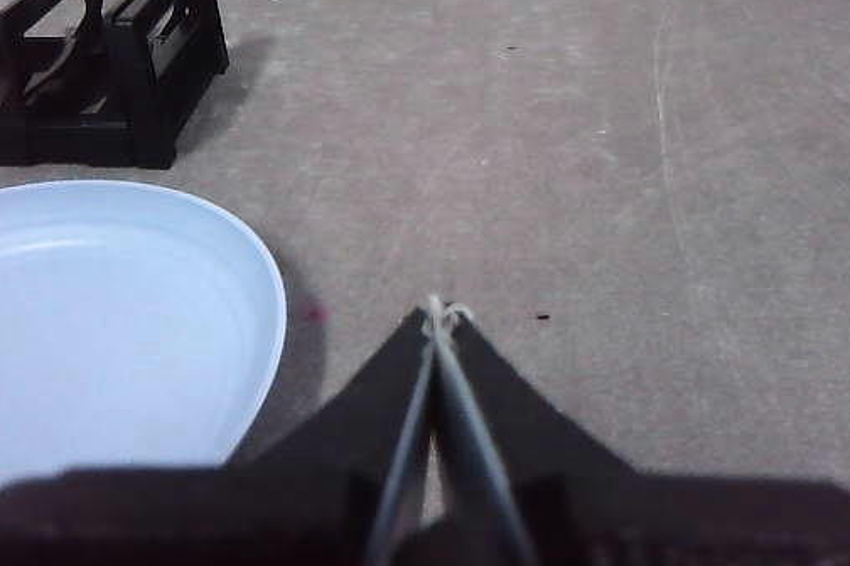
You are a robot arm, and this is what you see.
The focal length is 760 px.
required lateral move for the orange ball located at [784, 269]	no orange ball in this image
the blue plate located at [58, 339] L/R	left
